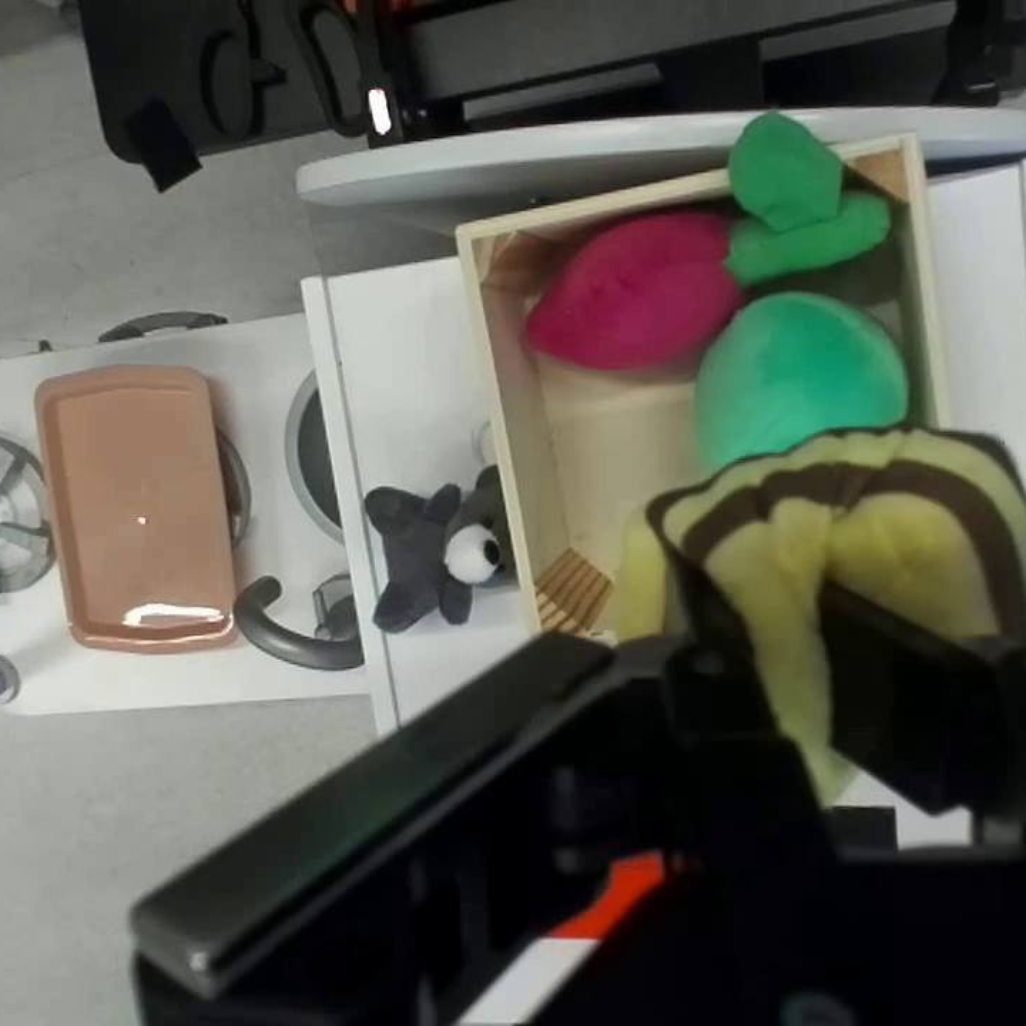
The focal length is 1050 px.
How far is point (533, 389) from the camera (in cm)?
36.3
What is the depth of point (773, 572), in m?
0.149
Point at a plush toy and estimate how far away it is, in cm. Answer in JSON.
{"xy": [640, 301], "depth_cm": 30.9}
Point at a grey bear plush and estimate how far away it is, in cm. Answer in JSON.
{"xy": [443, 532], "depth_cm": 36.7}
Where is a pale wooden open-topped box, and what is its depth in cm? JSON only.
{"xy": [590, 429], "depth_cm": 37.4}
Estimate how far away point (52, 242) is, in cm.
133.3
